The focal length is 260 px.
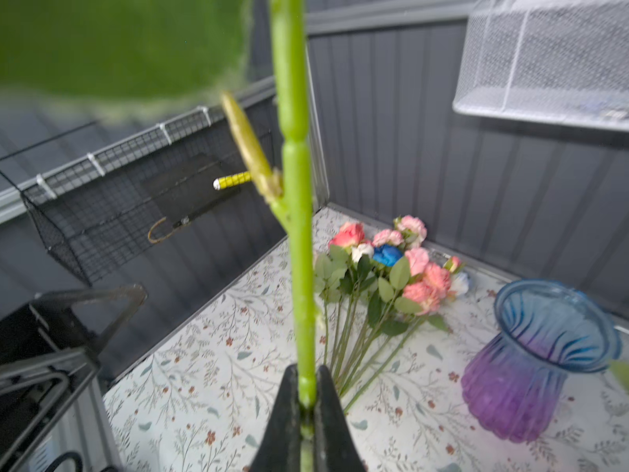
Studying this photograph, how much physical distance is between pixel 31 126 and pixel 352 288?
602mm

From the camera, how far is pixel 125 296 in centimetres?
21.9

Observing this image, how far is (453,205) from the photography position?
608mm

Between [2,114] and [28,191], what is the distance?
0.10m

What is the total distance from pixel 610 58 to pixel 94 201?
29.75 inches

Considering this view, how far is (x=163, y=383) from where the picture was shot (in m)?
0.54

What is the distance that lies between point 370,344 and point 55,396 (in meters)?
0.48

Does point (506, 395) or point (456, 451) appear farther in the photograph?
point (456, 451)

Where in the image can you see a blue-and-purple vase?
(533,368)

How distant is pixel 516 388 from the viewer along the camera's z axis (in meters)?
0.32

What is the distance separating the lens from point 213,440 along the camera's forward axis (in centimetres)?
45.2

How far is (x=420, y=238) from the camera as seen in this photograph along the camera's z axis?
645 mm

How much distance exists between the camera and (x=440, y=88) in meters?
0.49

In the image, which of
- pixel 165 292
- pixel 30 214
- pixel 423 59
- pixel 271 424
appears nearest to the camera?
pixel 271 424

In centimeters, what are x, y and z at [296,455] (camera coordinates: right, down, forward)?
(-0.4, 4.6, 6.0)

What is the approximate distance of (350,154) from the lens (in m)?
0.74

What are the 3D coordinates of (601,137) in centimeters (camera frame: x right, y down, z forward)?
(41.0, -13.2, 38.6)

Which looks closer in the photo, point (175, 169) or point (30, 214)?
point (30, 214)
